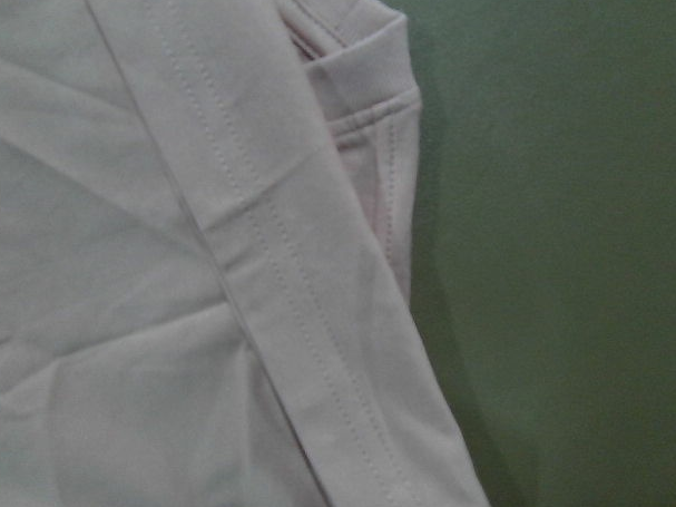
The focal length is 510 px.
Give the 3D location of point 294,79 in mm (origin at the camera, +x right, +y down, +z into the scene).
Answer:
(-11, -45, 134)

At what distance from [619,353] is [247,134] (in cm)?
12.1

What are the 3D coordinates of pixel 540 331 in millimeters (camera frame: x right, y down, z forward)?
(57, 22, 145)

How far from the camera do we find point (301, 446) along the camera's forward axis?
0.14 m

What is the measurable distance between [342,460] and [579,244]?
8.9 cm

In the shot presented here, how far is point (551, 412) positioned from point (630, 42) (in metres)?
0.11

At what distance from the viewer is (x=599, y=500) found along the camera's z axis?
0.15 m

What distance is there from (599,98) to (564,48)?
17 mm

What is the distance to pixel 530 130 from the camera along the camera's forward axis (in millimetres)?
143

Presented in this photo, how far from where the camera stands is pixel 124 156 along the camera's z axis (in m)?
0.14

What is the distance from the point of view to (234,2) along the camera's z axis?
0.13 m

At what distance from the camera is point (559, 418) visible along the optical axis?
0.481 ft

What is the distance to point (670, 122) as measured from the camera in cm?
14.5

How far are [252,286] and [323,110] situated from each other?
2.01 inches

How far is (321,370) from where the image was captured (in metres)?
0.14

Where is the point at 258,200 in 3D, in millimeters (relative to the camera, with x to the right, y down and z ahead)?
(-21, -14, 137)

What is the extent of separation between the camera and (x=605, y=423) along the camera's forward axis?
147 mm
